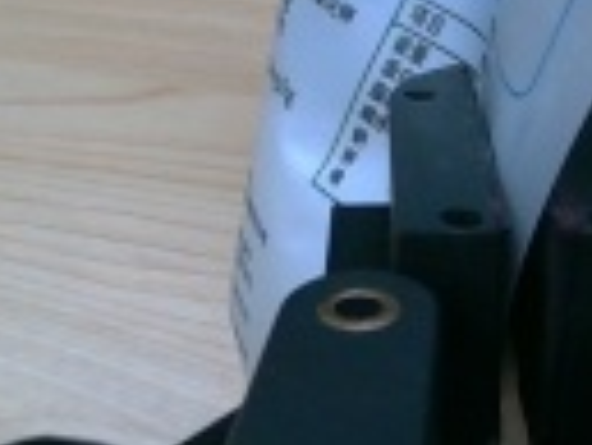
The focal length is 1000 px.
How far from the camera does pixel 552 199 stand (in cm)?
8.3

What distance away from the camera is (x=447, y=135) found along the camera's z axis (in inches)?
3.72

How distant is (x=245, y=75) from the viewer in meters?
0.269

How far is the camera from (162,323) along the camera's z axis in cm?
22.3

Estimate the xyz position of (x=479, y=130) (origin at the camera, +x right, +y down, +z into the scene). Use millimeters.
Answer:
(18, -9, 95)

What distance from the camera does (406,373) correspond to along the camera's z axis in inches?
2.61

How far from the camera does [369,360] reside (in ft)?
0.223

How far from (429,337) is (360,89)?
0.068m

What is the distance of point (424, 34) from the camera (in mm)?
122

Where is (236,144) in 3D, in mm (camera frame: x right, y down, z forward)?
(-14, -20, 254)

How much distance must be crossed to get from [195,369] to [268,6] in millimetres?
117

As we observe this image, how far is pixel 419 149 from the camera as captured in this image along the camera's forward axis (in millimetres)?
92

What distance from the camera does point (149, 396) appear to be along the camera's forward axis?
0.697 ft

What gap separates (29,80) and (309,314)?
8.61 inches

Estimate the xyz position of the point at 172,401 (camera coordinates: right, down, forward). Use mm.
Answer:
(-24, 36, 211)
